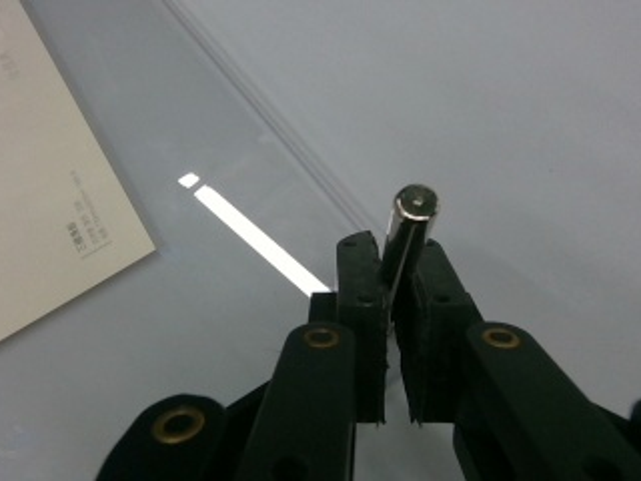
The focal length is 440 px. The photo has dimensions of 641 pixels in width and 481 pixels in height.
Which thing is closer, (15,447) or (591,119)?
(15,447)

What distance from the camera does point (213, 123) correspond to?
151 mm

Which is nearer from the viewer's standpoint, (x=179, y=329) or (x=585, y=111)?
(x=179, y=329)

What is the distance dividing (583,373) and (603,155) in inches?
2.81

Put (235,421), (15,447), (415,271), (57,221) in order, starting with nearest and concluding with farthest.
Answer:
(235,421)
(415,271)
(15,447)
(57,221)

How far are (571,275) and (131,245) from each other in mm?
128

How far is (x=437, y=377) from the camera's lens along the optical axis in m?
0.074

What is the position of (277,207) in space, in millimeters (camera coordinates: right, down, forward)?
(-13, -10, 135)

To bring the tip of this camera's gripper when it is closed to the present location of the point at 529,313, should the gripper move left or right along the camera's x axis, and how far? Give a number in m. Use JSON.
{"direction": "right", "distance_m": 0.041}

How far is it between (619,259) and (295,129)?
10.8cm

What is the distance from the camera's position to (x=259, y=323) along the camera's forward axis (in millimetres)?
120

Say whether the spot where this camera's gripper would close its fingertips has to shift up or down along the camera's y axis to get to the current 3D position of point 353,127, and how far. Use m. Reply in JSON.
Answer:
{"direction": "up", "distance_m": 0.044}

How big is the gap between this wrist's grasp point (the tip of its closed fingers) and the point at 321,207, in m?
0.032

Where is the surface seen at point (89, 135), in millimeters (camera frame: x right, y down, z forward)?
(-78, -36, 152)

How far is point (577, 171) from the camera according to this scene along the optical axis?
13.3cm

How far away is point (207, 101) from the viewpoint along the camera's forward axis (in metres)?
0.155

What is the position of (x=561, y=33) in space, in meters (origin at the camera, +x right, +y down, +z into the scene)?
(0.091, -0.078, 0.158)

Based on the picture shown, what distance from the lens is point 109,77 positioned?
0.537ft

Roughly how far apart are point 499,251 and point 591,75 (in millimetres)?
80

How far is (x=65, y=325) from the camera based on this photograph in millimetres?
124

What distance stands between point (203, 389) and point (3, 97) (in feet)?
0.434

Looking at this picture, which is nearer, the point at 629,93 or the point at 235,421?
the point at 235,421

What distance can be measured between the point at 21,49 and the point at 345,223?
0.146 metres

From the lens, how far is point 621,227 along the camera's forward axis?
0.124m

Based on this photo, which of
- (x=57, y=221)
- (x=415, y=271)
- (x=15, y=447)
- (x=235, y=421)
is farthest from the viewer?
(x=57, y=221)

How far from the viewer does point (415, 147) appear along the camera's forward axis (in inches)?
5.55

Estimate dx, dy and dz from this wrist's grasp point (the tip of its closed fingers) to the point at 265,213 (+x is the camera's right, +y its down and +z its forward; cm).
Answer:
(-3.3, -1.5, 2.3)
